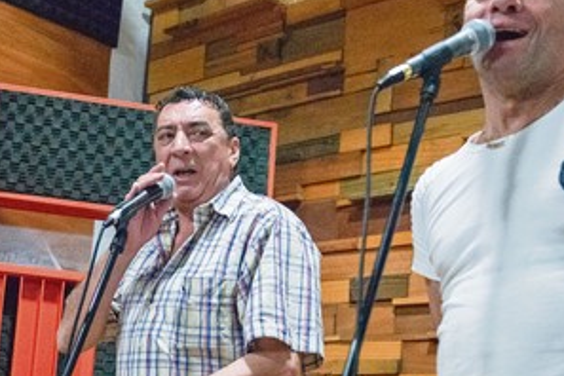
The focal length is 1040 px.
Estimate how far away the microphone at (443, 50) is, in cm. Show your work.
Opposite edges: (375, 85), (496, 33)
Real size parallel to the image plane ≈ 16.7 cm
Apparent size = √((496 - 375)² + (85 - 33)²) = 132 px
Depth = focal length × real size / apparent size = 1040 × 16.7 / 132 = 131.6 cm
